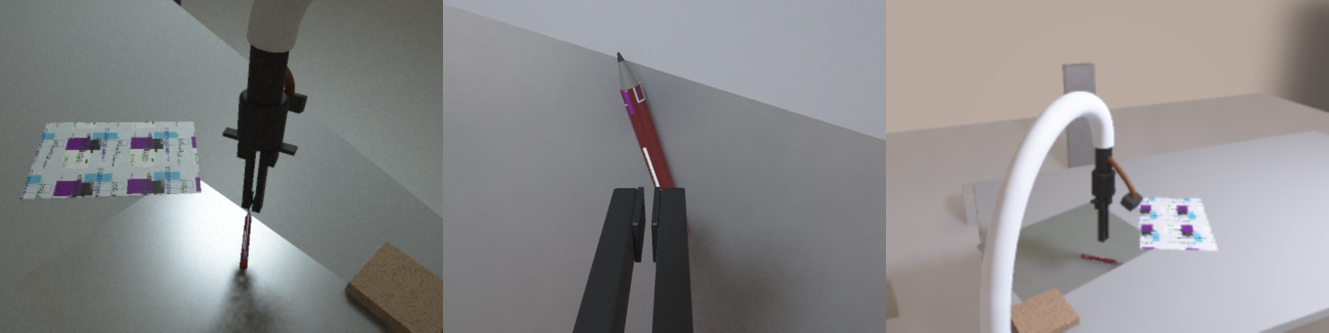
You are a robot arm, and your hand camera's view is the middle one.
How far are pixel <814, 252> and pixel <551, 42> from each other?
a. 20.8 cm
b. 99.1 cm
c. 45.4 cm
d. 9.5 cm
a
Determine whether the marker at <644, 127> is located at a distance greater than 7.8 cm from the camera.
a. No
b. Yes
b
does the camera sit more than 40 cm from pixel <760, 296>
a. Yes
b. No
b
Range to pixel <814, 252>?
a. 11.9 cm
b. 5.7 cm
c. 24.6 cm
d. 2.8 cm
c
Compute the norm of the vector from the marker at <644, 127> to pixel <488, 144>.
a. 0.9 cm
b. 8.9 cm
c. 1.9 cm
d. 4.1 cm
b
